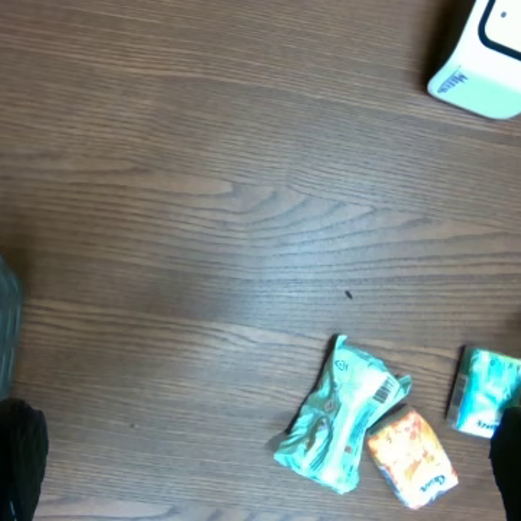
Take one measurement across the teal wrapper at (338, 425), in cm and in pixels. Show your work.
Physical size ≈ 11.0 cm
Edges: (310, 477), (376, 359)
Size in the image = sqrt((376 - 310)^2 + (477 - 359)^2) = 135 px
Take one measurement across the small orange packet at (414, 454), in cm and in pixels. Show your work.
Physical size ≈ 5.4 cm
Edges: (385, 474), (437, 440)
Size in the image = sqrt((437 - 385)^2 + (474 - 440)^2) = 62 px
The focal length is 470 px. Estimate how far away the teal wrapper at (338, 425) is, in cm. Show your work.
Distance from the camera = focal length * physical size / size in the image = 470 * 11.0 / 135 = 38.3 cm
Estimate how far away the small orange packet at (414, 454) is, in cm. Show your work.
Distance from the camera = focal length * physical size / size in the image = 470 * 5.4 / 62 = 40.9 cm
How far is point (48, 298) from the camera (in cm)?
39.1
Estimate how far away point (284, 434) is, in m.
0.416
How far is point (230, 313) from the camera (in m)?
0.410
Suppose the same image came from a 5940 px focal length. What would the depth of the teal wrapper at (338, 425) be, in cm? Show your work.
Distance from the camera = focal length * physical size / size in the image = 5940 * 11.0 / 135 = 484.0 cm
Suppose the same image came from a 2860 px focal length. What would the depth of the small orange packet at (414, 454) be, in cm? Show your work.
Distance from the camera = focal length * physical size / size in the image = 2860 * 5.4 / 62 = 249.1 cm
